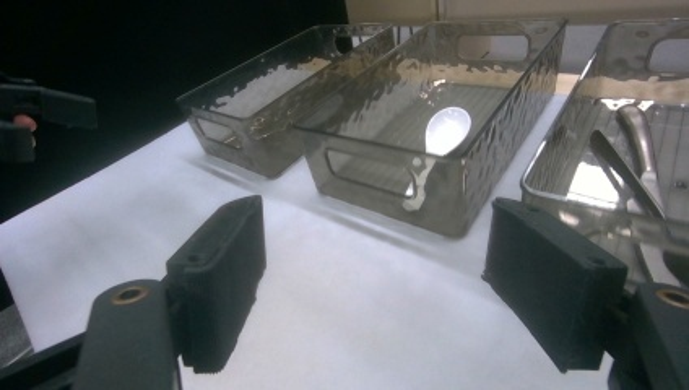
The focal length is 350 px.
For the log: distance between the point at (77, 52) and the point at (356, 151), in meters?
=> 0.552
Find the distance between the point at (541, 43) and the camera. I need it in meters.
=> 0.376
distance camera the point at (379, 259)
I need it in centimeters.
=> 27.0
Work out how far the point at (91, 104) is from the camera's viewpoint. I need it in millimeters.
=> 295
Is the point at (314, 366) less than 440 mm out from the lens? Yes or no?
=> Yes
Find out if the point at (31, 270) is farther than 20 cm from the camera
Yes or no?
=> Yes
